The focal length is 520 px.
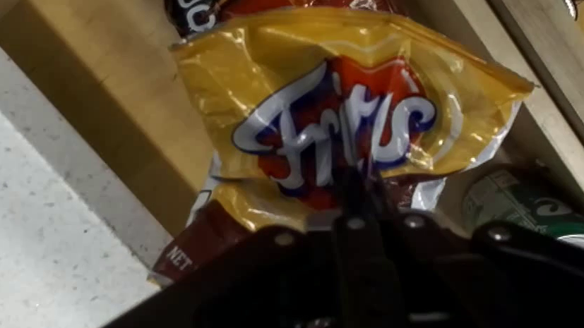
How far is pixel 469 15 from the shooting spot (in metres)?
0.257

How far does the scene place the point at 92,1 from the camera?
33.7 centimetres

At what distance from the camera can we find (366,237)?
0.403 ft

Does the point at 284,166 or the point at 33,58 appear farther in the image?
the point at 33,58

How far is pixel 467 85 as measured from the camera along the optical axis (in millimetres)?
167

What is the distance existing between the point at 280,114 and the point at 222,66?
0.024 m

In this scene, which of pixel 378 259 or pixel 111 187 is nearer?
pixel 378 259

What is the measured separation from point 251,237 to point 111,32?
0.269 meters

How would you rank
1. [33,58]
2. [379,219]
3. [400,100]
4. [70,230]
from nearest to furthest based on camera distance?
[379,219], [400,100], [70,230], [33,58]

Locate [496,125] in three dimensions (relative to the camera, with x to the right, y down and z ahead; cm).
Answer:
(6.6, -1.2, 17.1)

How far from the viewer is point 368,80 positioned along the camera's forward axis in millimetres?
161

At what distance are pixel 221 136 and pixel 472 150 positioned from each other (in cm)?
8.2

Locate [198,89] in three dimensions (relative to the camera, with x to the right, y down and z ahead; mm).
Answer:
(-30, -24, 167)

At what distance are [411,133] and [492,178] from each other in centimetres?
21.0

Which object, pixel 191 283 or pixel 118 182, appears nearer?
pixel 191 283

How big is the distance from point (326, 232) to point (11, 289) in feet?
0.542

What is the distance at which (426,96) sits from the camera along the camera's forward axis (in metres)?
0.167

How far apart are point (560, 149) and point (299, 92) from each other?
170mm

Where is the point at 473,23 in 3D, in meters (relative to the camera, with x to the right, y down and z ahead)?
(0.089, -0.069, 0.258)

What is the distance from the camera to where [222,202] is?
0.176m

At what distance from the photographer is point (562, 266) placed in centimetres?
11.2

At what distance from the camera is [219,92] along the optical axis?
16.5 centimetres

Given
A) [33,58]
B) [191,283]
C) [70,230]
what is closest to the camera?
[191,283]
